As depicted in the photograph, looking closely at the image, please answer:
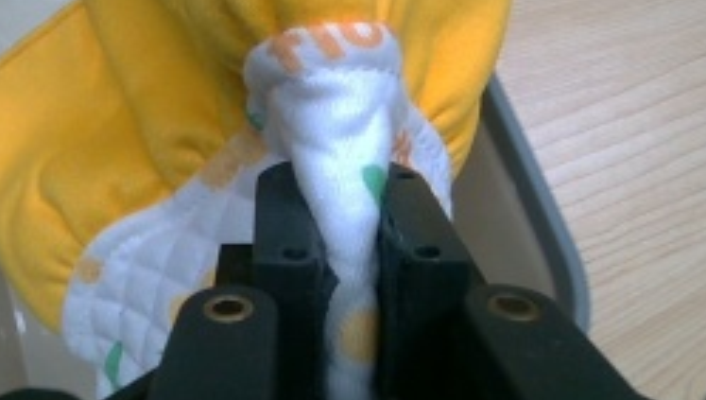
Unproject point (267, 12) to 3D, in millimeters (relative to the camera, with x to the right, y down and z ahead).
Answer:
(-13, -29, 92)

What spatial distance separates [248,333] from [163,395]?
0.013 meters

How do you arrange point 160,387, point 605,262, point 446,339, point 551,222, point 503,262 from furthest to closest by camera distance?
point 605,262, point 503,262, point 551,222, point 446,339, point 160,387

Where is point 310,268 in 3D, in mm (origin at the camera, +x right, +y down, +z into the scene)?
(-6, 9, 79)

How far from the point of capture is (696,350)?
0.282 metres

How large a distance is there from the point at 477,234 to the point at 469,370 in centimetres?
14.8

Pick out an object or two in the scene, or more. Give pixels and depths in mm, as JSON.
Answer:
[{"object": "cloth", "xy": [353, 163], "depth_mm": 91}]

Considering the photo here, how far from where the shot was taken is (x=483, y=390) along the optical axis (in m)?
0.071

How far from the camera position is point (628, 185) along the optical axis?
0.298 metres

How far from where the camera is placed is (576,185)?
0.293m

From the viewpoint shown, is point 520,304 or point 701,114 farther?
point 701,114

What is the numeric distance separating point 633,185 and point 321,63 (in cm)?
24.8

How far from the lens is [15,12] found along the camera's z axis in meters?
0.265

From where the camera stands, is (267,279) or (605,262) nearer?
(267,279)

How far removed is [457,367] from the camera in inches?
3.10

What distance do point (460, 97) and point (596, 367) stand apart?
0.086 metres

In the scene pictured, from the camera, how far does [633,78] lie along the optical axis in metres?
0.314

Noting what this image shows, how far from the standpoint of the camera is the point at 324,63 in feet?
0.289
